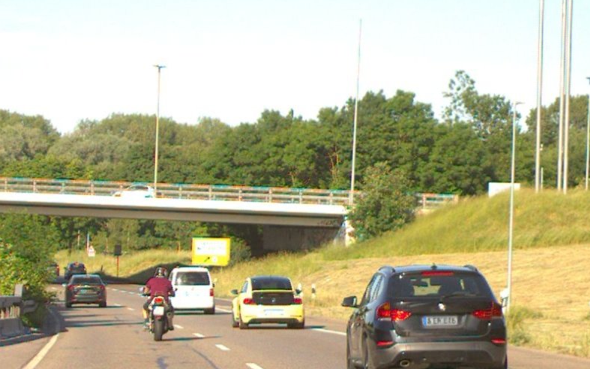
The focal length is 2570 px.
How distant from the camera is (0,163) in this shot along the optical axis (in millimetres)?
69429

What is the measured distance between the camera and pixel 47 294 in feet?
225

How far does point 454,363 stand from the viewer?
30.7 metres

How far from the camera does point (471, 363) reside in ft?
101

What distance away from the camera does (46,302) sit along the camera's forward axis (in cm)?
6388
